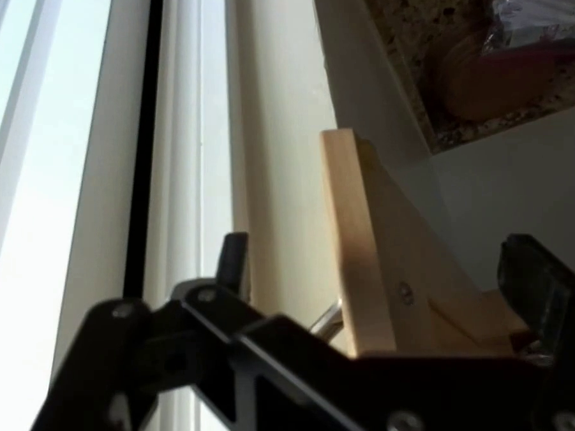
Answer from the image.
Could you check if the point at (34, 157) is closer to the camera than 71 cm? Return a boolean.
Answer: True
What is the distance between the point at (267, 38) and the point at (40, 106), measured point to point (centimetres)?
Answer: Around 16.7 cm.
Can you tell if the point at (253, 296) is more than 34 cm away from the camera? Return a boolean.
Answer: False
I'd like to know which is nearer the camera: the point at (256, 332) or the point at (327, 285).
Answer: The point at (256, 332).
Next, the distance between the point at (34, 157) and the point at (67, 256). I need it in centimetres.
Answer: Around 10.2 cm.
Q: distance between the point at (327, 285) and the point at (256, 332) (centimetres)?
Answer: Around 12.0 cm.
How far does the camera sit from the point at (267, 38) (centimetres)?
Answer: Around 29.4 cm.
